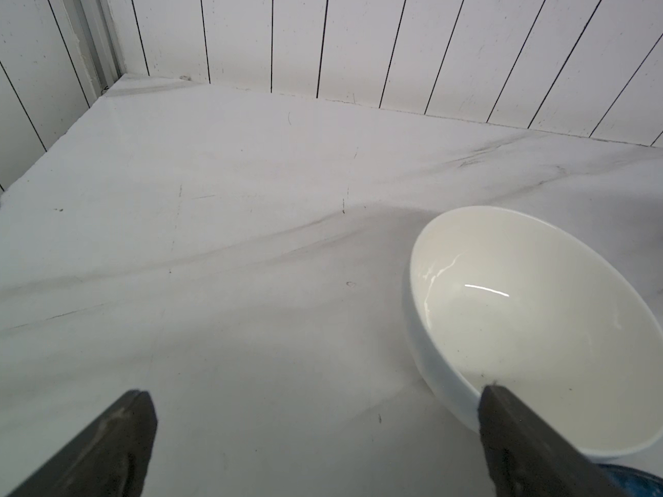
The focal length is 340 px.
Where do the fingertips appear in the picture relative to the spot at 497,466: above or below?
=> above
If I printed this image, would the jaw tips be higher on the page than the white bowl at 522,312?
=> no
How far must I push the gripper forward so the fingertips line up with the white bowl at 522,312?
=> approximately 9.4 centimeters
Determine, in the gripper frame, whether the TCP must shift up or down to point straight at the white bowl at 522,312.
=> down
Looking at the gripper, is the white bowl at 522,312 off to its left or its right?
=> right
